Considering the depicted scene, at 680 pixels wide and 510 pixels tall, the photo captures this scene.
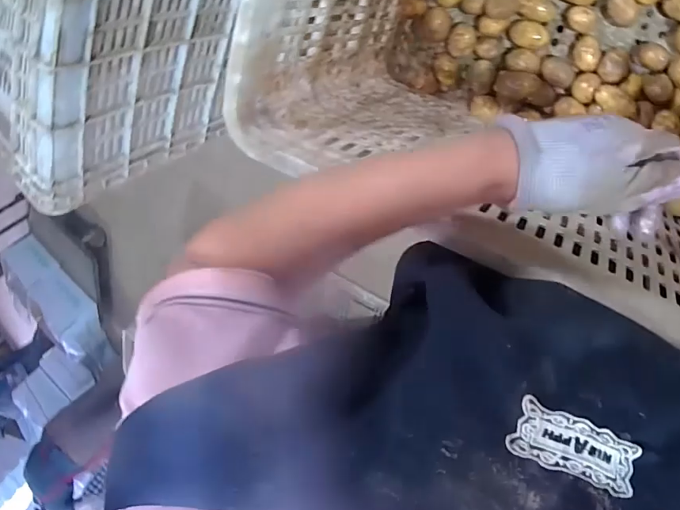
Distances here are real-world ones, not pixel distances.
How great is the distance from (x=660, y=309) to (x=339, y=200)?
0.25 meters

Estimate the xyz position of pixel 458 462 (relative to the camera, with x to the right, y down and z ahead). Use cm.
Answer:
(4.4, 8.4, 17.9)

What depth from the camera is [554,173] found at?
243 millimetres

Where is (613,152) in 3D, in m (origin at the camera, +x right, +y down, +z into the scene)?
(0.150, -0.060, 0.237)

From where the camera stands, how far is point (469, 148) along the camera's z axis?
0.27 m

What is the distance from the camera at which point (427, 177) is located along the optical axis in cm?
27.4

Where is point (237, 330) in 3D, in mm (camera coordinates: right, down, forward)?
(-56, 39, 254)

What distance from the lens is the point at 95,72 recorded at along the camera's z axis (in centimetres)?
50.4

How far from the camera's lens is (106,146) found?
0.59 metres

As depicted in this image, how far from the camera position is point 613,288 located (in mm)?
312

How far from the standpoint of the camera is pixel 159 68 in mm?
598

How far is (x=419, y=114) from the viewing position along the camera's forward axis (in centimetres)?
52.7

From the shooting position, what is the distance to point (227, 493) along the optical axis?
17.6 cm
